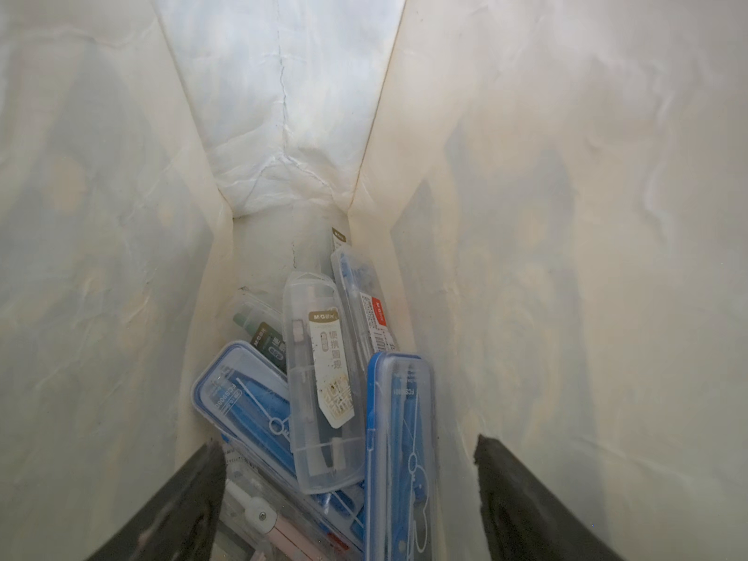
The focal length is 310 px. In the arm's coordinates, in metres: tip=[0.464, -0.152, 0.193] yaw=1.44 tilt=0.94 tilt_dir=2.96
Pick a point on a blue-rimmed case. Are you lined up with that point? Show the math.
Blue-rimmed case: at (399, 451)
Where the gripper would land if lowered straight down: (337, 454)
Error right in the image: about 0.037 m
Error up in the image: about 0.002 m
Image right, in the arm's axes = (cos(yaw), sin(yaw)) = (cos(1.44), sin(1.44)) = (0.130, 0.991)
Image up, in the arm's axes = (-sin(yaw), cos(yaw)) = (-0.991, 0.130)
Move = error right * image right + error up * image up = 0.037 * (0.130, 0.991) + 0.002 * (-0.991, 0.130) = (0.003, 0.037) m
New position = tip + move = (0.464, -0.152) + (0.003, 0.037) = (0.467, -0.115) m
Length of the move = sqrt(0.003^2 + 0.037^2) = 0.037 m
Lined up (within 0.02 m)? 0.037 >= 0.02, so no
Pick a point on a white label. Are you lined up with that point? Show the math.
White label: at (324, 389)
Where the gripper would land if lowered straight down: (337, 454)
Error right in the image: about -0.009 m
Error up in the image: about 0.035 m
Image right, in the arm's axes = (cos(yaw), sin(yaw)) = (cos(1.44), sin(1.44)) = (0.130, 0.991)
Image up, in the arm's axes = (-sin(yaw), cos(yaw)) = (-0.991, 0.130)
Move = error right * image right + error up * image up = -0.009 * (0.130, 0.991) + 0.035 * (-0.991, 0.130) = (-0.036, -0.004) m
New position = tip + move = (0.464, -0.152) + (-0.036, -0.004) = (0.428, -0.156) m
Length of the move = sqrt((-0.036)^2 + (-0.004)^2) = 0.036 m
Lined up (within 0.02 m)? 0.036 >= 0.02, so no
